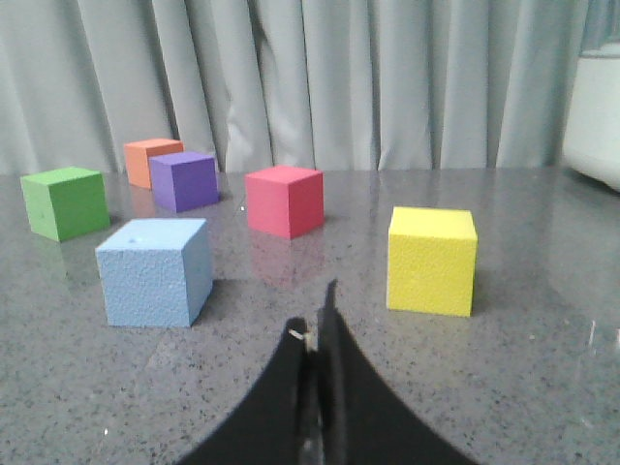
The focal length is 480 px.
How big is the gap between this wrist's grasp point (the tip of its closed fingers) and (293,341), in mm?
21

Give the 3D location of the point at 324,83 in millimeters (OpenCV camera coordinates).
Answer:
(26, -211, 733)

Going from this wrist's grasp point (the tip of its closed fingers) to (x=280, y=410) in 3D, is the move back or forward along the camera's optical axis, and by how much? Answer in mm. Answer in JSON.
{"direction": "back", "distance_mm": 41}

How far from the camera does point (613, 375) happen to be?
27.7 cm

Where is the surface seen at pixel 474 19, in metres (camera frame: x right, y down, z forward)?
(0.241, -0.290, 0.693)

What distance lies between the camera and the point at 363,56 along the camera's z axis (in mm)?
723

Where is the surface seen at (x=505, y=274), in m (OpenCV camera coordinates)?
(0.168, 0.045, 0.406)

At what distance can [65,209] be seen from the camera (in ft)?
1.65

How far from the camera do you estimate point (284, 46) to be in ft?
2.37

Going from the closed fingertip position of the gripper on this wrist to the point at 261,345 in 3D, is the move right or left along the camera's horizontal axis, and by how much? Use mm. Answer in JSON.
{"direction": "left", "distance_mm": 34}

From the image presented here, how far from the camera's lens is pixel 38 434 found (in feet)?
0.81

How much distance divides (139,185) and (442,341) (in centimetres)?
54.1

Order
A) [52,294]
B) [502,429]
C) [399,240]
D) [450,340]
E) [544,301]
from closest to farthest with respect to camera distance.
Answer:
[502,429] → [450,340] → [399,240] → [544,301] → [52,294]

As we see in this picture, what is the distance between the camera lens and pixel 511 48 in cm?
71.4

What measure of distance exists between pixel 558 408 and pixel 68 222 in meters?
0.47

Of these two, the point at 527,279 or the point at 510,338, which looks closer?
the point at 510,338

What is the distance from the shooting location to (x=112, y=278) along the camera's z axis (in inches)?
13.08

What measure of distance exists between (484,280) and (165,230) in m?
0.26

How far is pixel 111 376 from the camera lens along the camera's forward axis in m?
0.29

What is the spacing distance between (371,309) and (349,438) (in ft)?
0.97

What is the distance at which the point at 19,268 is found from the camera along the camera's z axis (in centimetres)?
44.3

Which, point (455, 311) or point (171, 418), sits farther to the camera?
point (455, 311)

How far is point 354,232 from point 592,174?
0.34 meters

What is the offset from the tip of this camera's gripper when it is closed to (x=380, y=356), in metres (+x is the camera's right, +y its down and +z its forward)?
(0.043, 0.053, 0.184)

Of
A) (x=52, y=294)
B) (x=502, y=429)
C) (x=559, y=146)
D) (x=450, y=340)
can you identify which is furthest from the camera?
(x=559, y=146)

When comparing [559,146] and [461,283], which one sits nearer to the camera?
[461,283]

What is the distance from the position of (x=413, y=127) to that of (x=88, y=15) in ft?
1.69
